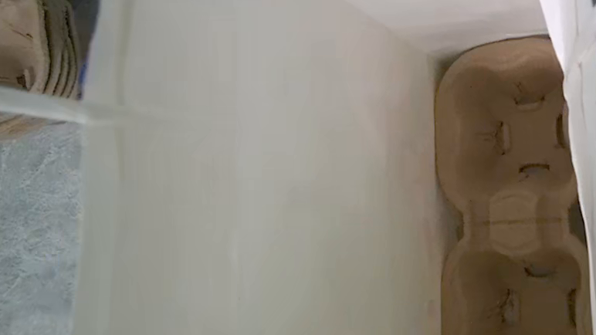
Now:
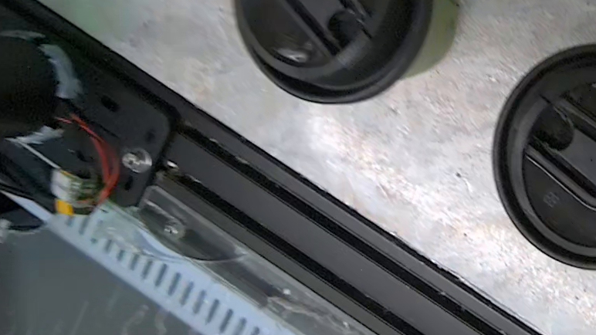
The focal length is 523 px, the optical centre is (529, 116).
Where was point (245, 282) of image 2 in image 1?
out of view
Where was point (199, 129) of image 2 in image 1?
out of view
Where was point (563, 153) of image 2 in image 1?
out of view
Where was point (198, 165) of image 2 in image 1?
out of view
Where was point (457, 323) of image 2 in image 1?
out of view
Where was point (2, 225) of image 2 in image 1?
out of view
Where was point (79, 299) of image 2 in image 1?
out of view
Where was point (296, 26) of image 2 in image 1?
out of view
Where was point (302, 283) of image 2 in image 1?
out of view
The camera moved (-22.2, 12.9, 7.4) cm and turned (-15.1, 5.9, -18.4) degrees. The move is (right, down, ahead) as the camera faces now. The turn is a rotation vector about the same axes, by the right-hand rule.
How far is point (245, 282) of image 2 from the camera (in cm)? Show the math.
In image 1: out of view, so can't triangulate
Estimated depth ≈ 35.5 cm
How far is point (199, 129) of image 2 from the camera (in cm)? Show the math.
In image 1: out of view, so can't triangulate
Estimated depth ≈ 35.9 cm
